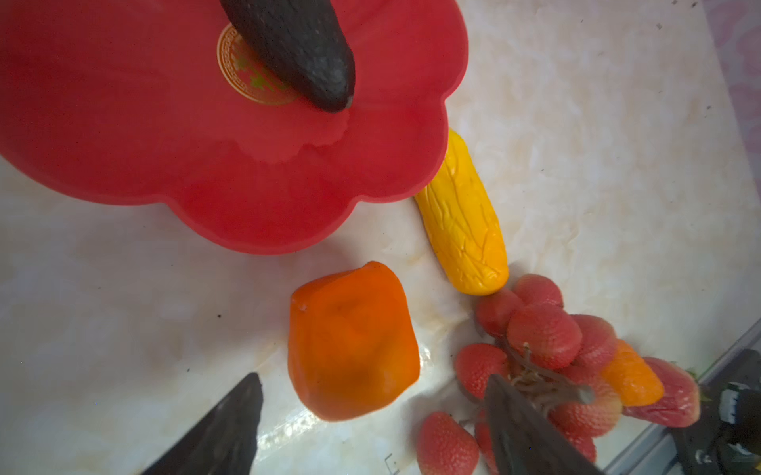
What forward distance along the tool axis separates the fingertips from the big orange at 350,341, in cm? Approximately 2.4 cm.
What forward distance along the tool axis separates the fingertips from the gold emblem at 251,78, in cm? Approximately 14.4 cm.
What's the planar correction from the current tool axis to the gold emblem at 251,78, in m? 0.078 m to the left / 0.097 m up.
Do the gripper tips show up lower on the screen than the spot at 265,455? No.
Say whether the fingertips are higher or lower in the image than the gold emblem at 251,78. Lower.
